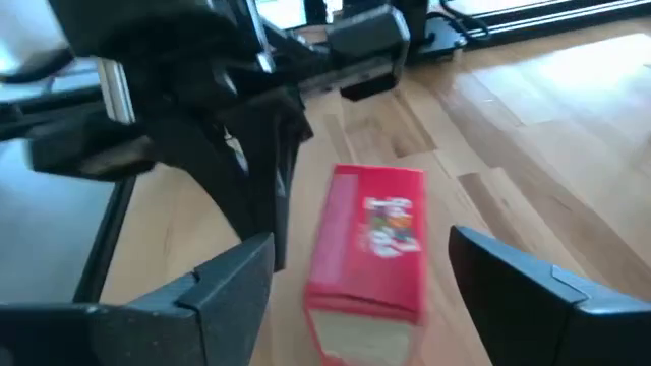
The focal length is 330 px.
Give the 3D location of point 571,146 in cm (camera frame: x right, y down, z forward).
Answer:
(23.4, -3.5, 31.9)

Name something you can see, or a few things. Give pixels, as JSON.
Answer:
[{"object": "box", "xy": [368, 244]}]

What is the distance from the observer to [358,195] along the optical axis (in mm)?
141

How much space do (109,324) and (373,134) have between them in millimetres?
340

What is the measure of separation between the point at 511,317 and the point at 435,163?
0.262m

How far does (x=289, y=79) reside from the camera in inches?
6.36

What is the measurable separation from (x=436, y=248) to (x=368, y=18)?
18.2cm

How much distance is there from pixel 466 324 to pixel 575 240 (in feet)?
0.375

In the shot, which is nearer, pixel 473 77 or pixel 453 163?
pixel 453 163

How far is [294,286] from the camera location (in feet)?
0.821

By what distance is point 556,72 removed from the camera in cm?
40.9

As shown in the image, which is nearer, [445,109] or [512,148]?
[512,148]

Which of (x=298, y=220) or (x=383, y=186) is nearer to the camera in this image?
(x=383, y=186)

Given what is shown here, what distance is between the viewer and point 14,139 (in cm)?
43.2

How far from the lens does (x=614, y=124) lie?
0.334 metres

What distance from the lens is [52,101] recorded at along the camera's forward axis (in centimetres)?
44.3

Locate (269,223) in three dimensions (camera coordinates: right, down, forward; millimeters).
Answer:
(-29, 19, 156)

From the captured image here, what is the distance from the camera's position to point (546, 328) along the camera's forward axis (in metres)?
0.064
